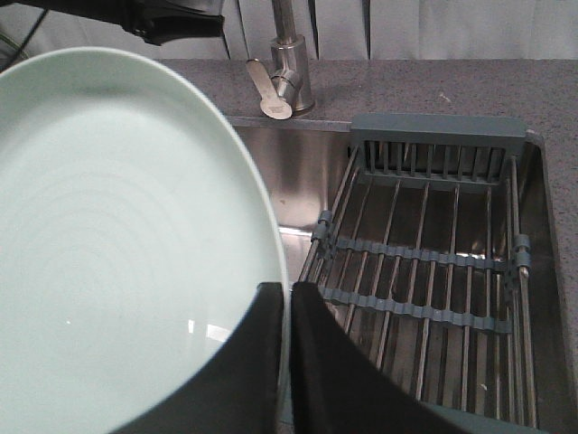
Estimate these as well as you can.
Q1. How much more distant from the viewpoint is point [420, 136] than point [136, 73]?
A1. 37.1 cm

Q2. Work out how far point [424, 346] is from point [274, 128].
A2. 34.5 cm

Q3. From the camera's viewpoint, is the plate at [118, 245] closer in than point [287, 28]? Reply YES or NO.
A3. YES

